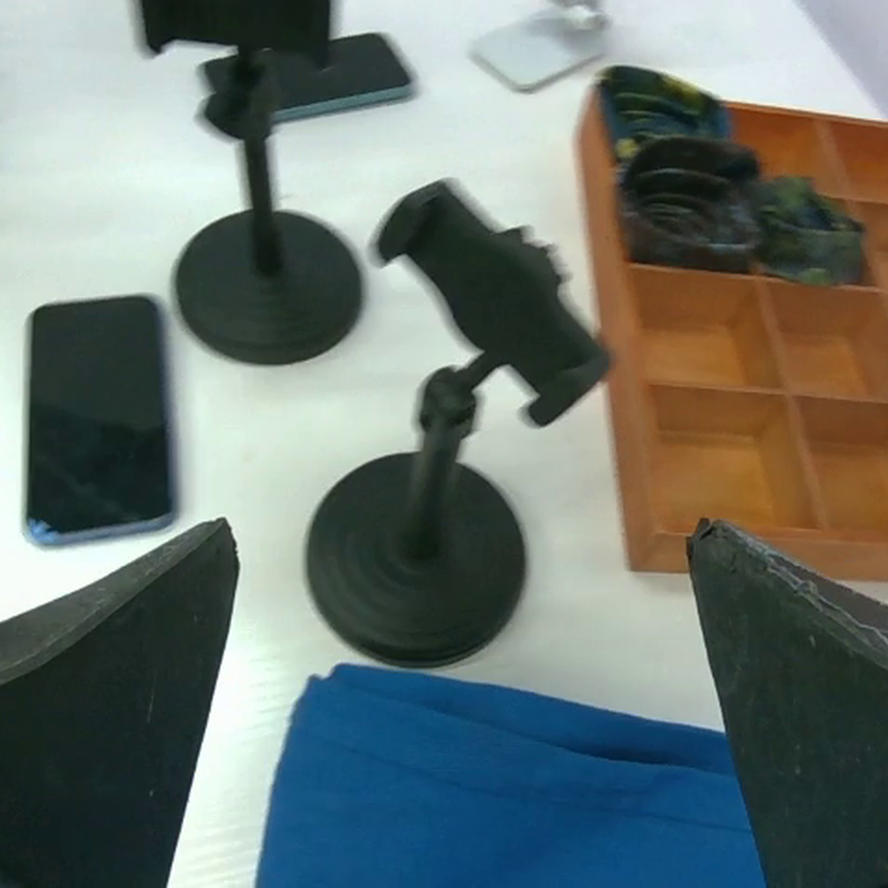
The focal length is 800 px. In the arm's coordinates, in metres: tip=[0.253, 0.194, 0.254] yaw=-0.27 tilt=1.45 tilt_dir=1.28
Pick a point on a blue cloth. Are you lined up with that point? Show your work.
Blue cloth: pixel (450, 781)
Going straight down, the gripper lands at: (384, 752)
Error right in the image ≈ 0.027 m
Error up in the image ≈ -0.010 m
Image right, in the arm's axes = (cos(yaw), sin(yaw)) = (cos(-0.27), sin(-0.27)) = (0.964, -0.267)
Image up, in the arm's axes = (-sin(yaw), cos(yaw)) = (0.267, 0.964)
Move = error right · image right + error up · image up = 0.027 · (0.964, -0.267) + (-0.010) · (0.267, 0.964) = (0.023, -0.017) m
Goal = tip + move = (0.253, 0.194) + (0.023, -0.017) = (0.276, 0.177) m
Length of the move = √(0.023² + (-0.017)²) = 0.029 m
Lined up (within 0.02 m)? 0.029 ≥ 0.02, so no
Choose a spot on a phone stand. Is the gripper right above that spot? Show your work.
Phone stand: pixel (413, 537)
Going straight down, the gripper lands at: (384, 752)
Error right in the image ≈ 0.008 m
Error up in the image ≈ 0.099 m
Image right, in the arm's axes = (cos(yaw), sin(yaw)) = (cos(-0.27), sin(-0.27)) = (0.964, -0.267)
Image up, in the arm's axes = (-sin(yaw), cos(yaw)) = (0.267, 0.964)
Move = error right · image right + error up · image up = 0.008 · (0.964, -0.267) + 0.099 · (0.267, 0.964) = (0.034, 0.093) m
Goal = tip + move = (0.253, 0.194) + (0.034, 0.093) = (0.287, 0.287) m
Length of the move = √(0.034² + 0.093²) = 0.099 m
Lined up (within 0.02 m)? 0.099 ≥ 0.02, so no
